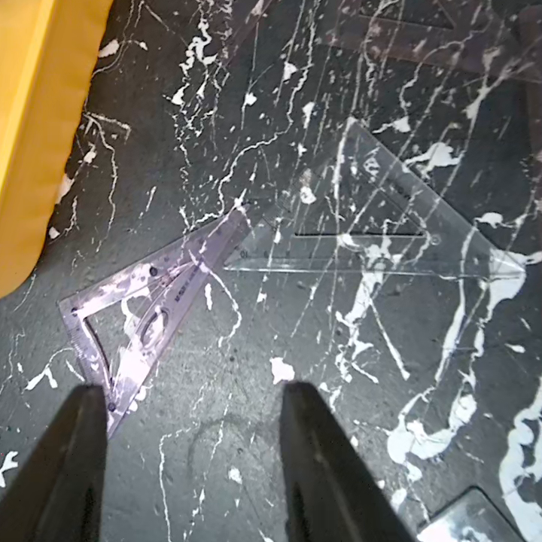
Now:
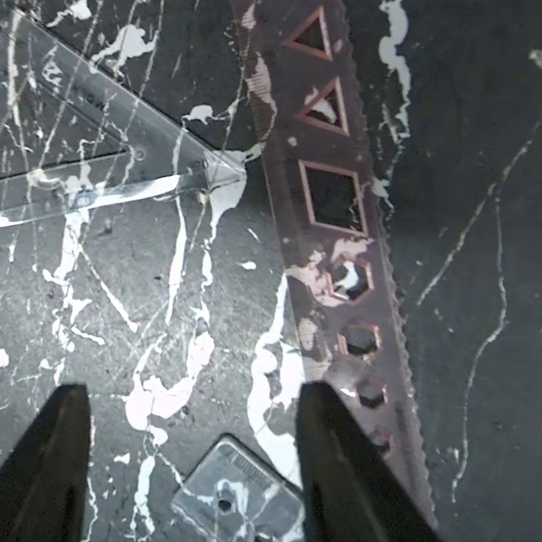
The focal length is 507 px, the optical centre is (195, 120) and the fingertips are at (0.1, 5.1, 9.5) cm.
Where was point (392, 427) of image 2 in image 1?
out of view
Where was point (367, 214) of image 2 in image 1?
out of view
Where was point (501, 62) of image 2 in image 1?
out of view
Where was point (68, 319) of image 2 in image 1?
[350, 355]
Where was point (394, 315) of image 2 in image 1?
out of view
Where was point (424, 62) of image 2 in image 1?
out of view
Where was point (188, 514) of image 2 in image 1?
out of view
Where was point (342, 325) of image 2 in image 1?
out of view
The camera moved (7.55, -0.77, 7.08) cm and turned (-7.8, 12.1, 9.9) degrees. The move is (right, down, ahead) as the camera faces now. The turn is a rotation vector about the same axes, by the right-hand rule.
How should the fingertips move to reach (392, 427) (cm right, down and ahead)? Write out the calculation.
Same point in image 1: out of view, so can't triangulate
Depth ≈ 15.8 cm
Right of the camera ≈ 6.2 cm
Down from the camera ≈ 9.0 cm
From the fingertips = (right, down, depth) - fingertips = (6.2, 9.0, 15.8) - (0.1, 5.1, 9.5) = (6.1, 3.9, 6.3) cm
Between the fingers? no
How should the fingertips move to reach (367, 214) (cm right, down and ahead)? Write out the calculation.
Same point in image 1: out of view, so can't triangulate
Depth ≈ 15.3 cm
Right of the camera ≈ 5.2 cm
Down from the camera ≈ 2.6 cm
From the fingertips = (right, down, depth) - fingertips = (5.2, 2.6, 15.3) - (0.1, 5.1, 9.5) = (5.1, -2.5, 5.8) cm
Between the fingers? no
